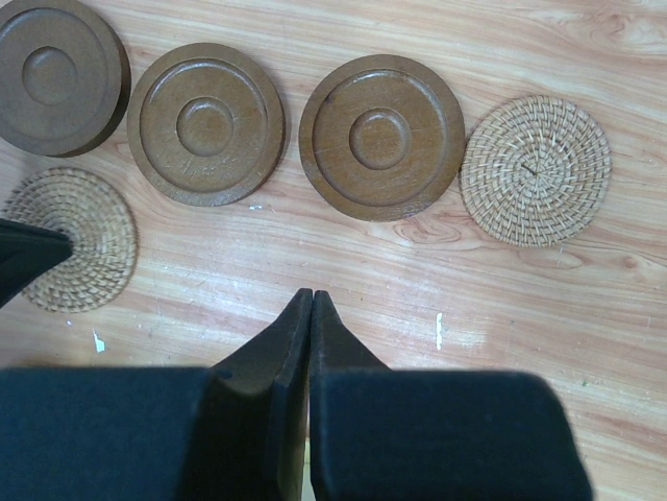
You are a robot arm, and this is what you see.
### The glossy grooved brown disc at (383, 130) — depth? Give it in cm. Number only.
27.3

### Estimate the glossy grooved brown disc at (383, 130)'s real width, not how big it looks in the image. Give it in cm. Number only.
10.9

### Planning a pinch grasp on the woven rattan disc at (536, 171): how wide is it? Give it in cm. Number only.
9.6

